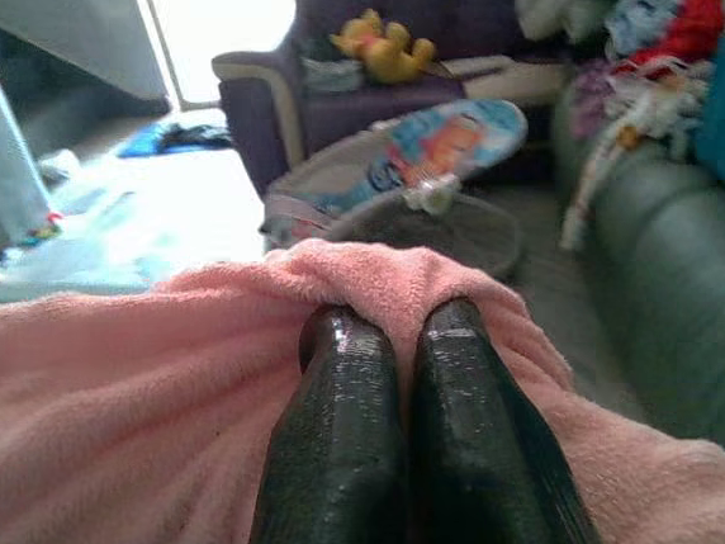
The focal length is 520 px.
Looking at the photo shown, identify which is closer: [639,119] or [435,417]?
[435,417]

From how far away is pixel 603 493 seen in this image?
0.075 metres

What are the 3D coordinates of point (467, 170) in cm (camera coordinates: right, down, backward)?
(23.2, -22.2, -114.2)

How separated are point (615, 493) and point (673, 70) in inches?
42.00

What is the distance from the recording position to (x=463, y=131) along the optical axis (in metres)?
1.297

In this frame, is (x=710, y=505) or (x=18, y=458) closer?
(x=710, y=505)

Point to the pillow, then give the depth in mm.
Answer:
(137, 410), 96 mm

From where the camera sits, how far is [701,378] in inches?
25.05

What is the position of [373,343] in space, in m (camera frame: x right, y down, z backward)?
(0.002, 0.010, -0.073)

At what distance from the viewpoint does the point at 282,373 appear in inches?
4.06

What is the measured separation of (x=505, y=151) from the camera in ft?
3.734

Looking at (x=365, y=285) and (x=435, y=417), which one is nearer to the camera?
(x=435, y=417)

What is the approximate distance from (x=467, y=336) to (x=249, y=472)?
0.159ft

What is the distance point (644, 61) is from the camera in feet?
3.202

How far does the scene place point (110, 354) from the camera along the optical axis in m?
0.109

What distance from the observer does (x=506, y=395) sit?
6.4cm

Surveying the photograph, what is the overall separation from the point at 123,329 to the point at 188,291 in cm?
1.5
